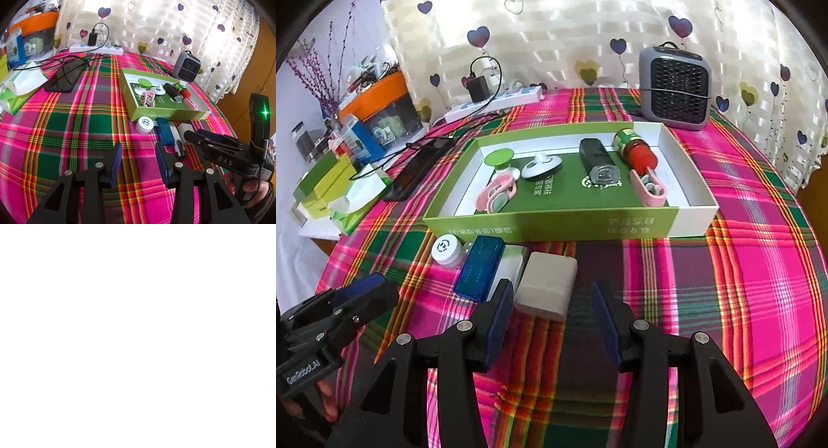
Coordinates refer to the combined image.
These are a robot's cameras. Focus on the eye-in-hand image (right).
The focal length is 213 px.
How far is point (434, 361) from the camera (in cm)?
6.0
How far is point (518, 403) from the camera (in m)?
0.096
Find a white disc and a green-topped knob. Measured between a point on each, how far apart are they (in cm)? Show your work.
White disc: pixel (542, 167), depth ≈ 19.8 cm
Green-topped knob: pixel (499, 159), depth ≈ 20.5 cm
Offset across the image ≈ 4.6 cm
Depth offset = 20.5 - 19.8 = 0.7 cm
Distance = √(offset across the image² + depth offset²) = √(4.6² + 0.7²) = 4.7 cm
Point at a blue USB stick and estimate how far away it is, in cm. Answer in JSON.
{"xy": [480, 270], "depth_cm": 14.6}
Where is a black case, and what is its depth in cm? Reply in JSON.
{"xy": [597, 156], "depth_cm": 19.4}
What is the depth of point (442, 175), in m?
0.273
